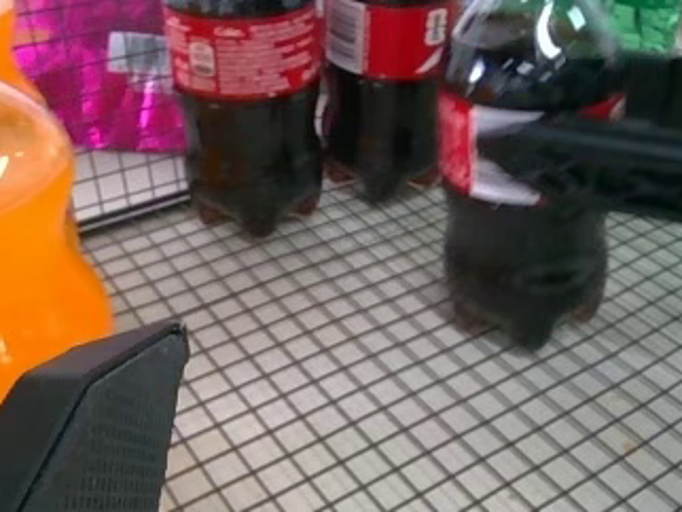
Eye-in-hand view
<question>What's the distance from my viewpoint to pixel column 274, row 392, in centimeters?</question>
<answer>30.3 centimeters.</answer>
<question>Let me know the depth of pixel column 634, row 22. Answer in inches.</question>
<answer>16.9 inches.</answer>
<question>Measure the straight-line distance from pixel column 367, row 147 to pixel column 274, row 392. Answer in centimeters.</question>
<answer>12.8 centimeters.</answer>
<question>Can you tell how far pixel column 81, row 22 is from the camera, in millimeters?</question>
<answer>437 millimeters.</answer>
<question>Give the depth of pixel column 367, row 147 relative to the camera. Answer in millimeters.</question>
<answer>377 millimeters.</answer>
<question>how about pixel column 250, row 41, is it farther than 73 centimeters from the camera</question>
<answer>No.</answer>
